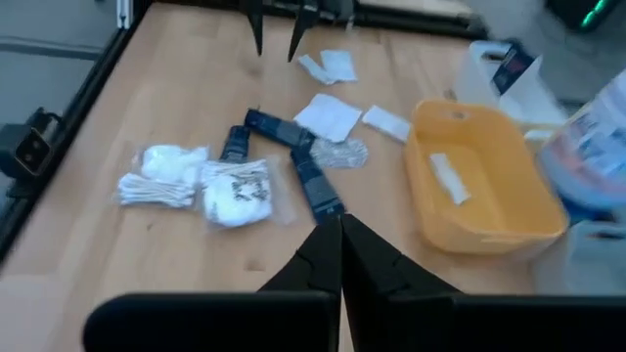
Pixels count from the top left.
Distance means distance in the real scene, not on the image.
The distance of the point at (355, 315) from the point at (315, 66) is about 54.3 cm.
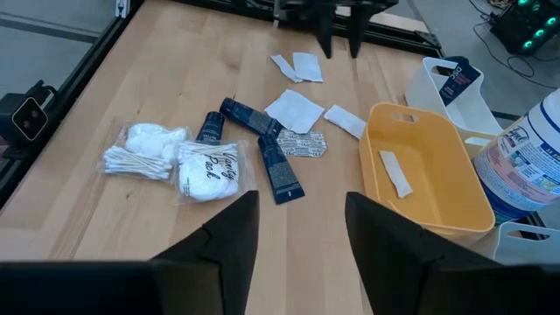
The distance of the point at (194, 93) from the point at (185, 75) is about 4.8 cm.
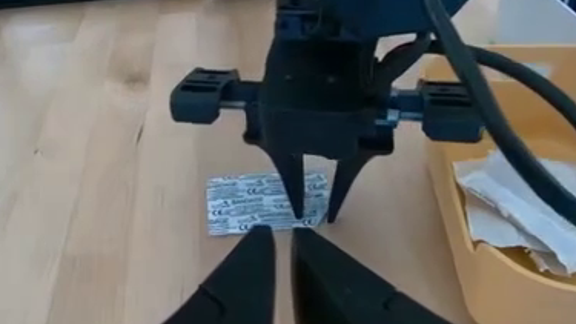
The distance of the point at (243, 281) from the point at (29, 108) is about 44.8 cm.
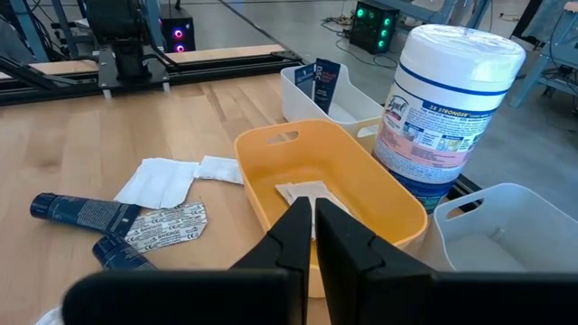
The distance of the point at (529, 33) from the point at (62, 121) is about 474.5 cm.
